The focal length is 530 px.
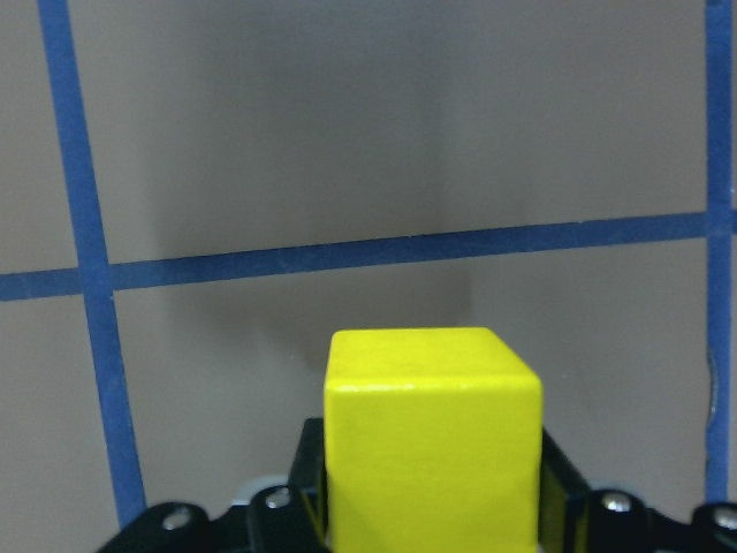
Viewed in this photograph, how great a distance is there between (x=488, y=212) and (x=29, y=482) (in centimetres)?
20.3

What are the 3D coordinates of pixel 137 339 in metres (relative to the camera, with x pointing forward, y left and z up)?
(0.199, 0.087, -0.023)

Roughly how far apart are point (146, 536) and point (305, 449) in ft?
0.150

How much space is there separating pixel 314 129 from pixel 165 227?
0.214 ft

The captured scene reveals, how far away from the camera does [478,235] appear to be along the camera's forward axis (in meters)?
0.202

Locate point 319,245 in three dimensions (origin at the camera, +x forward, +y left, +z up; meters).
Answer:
(0.199, 0.019, 0.012)

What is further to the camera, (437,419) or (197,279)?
(197,279)

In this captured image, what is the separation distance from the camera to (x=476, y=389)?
0.117 metres

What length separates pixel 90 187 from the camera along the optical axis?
19.2 cm

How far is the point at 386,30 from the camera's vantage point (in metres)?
0.191

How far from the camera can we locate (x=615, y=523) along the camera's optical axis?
10.3cm

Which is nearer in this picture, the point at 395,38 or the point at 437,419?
the point at 437,419

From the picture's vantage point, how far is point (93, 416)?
7.94 inches

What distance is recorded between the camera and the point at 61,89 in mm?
188

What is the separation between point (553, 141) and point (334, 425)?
13.9 cm

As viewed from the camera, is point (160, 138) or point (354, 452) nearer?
point (354, 452)

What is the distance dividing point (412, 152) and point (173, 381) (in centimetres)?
12.4

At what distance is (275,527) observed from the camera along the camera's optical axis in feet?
0.335

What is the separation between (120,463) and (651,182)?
0.752ft

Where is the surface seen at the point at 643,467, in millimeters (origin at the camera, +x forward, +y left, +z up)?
(216, -110, -76)

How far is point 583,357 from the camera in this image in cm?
20.9
